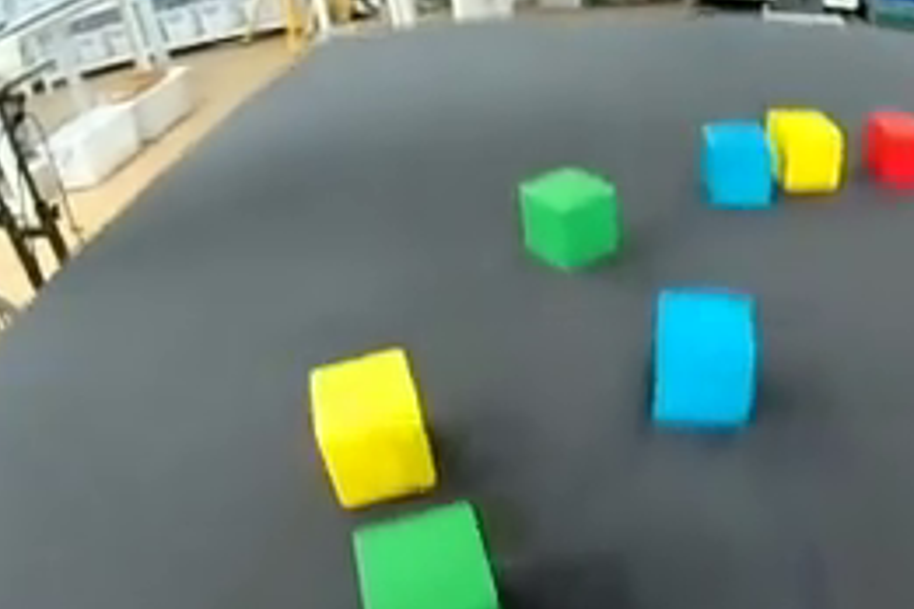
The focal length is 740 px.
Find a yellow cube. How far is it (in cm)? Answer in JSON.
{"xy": [372, 435], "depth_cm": 20.6}
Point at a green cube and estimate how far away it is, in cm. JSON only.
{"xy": [428, 575], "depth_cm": 16.4}
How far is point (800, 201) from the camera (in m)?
0.329
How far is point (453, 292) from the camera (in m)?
0.303
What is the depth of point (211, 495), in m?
0.233
